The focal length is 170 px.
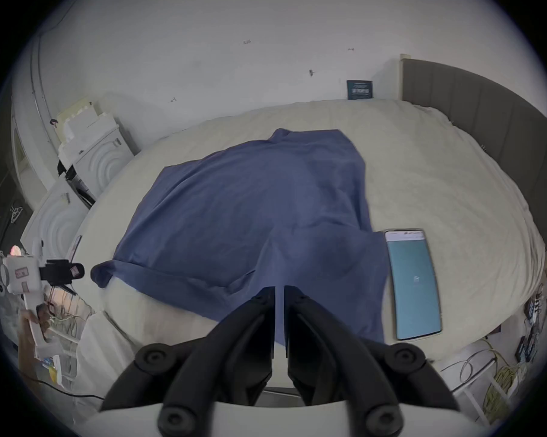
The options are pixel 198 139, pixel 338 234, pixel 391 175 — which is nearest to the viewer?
pixel 338 234

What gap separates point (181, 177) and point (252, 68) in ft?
2.889

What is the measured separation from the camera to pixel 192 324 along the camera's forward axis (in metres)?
0.207

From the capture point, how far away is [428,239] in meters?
0.198

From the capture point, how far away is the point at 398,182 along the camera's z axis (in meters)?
0.284

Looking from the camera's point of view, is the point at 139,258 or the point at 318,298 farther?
the point at 139,258

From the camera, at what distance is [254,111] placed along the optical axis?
2.875ft

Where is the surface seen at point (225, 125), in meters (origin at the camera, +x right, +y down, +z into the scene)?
(-0.252, -0.481, 0.780)

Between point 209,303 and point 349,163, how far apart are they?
1.184ft

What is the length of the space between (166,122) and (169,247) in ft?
4.273

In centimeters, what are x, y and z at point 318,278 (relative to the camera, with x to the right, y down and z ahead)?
(5.8, 8.0, 21.2)

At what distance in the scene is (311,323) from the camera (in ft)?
0.219

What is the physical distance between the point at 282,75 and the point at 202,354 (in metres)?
1.207

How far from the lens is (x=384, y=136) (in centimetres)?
39.8

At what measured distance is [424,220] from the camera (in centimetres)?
22.0

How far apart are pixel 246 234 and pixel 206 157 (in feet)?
1.147

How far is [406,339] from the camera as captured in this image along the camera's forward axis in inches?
5.16

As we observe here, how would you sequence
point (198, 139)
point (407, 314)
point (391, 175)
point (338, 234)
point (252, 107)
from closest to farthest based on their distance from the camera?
point (407, 314), point (338, 234), point (391, 175), point (198, 139), point (252, 107)

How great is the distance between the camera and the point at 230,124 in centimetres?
75.8

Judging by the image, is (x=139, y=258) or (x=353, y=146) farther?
(x=353, y=146)

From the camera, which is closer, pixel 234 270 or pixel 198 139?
pixel 234 270

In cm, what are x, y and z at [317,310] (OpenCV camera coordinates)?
(2.2, 4.6, 7.6)

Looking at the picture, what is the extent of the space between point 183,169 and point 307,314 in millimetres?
577
